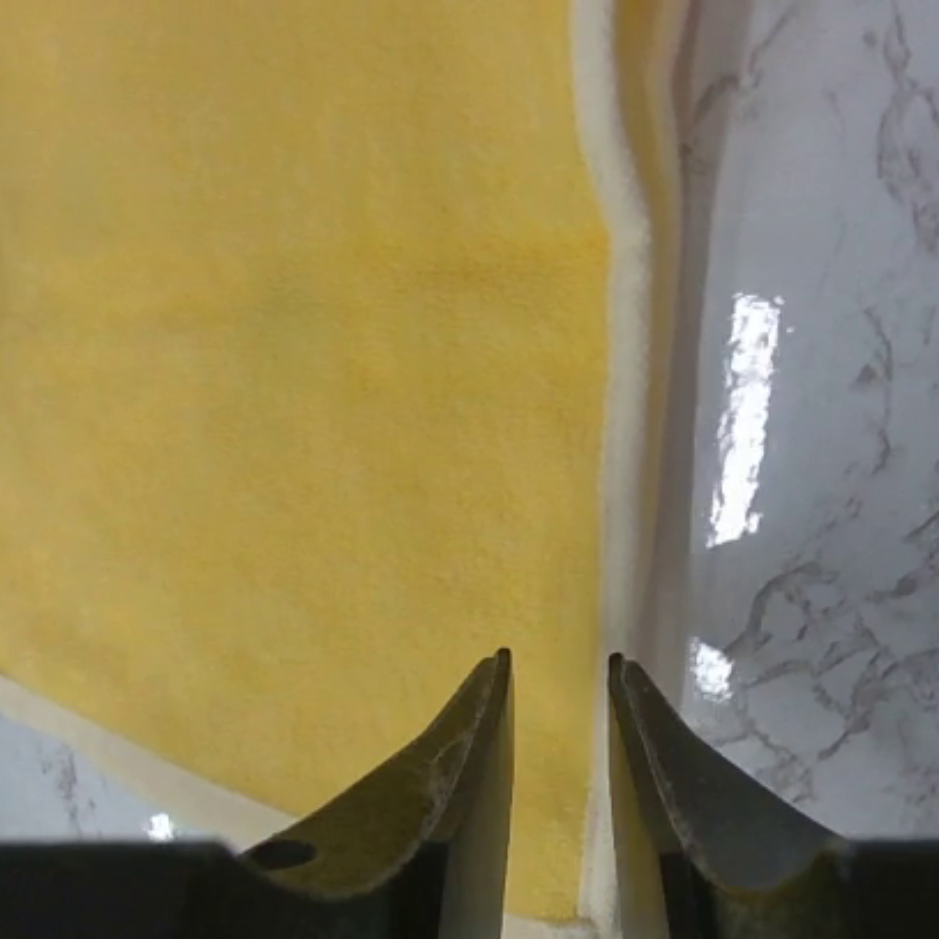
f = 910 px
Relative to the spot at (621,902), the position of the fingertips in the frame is higher.
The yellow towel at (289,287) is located 102 mm from the end effector's fingertips.
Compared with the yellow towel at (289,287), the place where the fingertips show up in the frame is lower.
